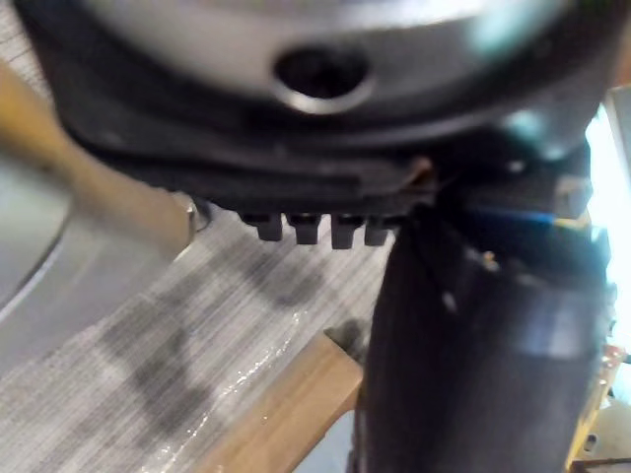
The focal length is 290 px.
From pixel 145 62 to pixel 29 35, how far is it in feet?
0.065

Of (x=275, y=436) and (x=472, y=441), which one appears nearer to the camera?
(x=472, y=441)

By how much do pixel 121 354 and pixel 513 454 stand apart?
69.9 centimetres

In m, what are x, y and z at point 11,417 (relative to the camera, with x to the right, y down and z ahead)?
(-0.575, 0.299, 0.507)

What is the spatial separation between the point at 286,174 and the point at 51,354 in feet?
2.305

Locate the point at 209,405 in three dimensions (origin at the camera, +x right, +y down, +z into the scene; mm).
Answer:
(-275, 352, 674)

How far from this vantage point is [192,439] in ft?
2.174

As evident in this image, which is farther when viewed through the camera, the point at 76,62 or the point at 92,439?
the point at 92,439

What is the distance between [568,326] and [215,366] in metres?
0.725

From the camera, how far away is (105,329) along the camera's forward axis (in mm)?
548

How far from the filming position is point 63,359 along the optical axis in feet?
1.734

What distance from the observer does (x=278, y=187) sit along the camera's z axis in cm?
6.3

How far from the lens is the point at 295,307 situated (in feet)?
2.363

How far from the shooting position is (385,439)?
6.2 cm

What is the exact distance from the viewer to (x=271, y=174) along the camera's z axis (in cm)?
5.6

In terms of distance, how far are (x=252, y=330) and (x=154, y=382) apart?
0.714 feet

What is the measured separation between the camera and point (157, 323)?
58.5 cm

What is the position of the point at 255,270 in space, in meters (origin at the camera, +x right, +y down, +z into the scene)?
(-0.163, 0.041, 0.651)

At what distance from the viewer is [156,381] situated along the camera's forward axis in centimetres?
60.8

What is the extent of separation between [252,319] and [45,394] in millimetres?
389

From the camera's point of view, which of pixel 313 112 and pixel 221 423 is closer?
pixel 313 112
